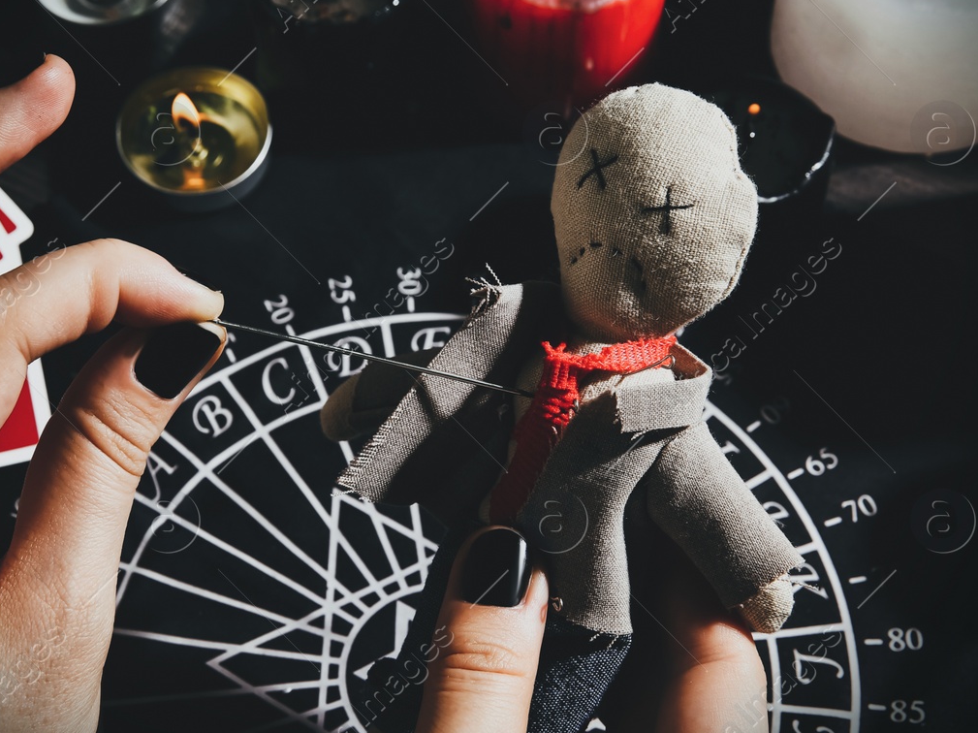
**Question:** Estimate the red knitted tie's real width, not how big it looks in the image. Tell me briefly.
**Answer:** 10 millimeters

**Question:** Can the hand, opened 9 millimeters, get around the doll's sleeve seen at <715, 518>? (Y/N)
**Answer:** N

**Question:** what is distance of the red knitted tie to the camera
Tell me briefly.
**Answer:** Looks like 308 millimeters.

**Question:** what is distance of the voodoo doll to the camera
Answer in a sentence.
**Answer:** I'd estimate 304 millimeters.

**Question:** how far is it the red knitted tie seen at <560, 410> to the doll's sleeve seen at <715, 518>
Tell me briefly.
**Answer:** 42 millimeters

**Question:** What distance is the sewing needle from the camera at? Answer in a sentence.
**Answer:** Its depth is about 309 millimeters.

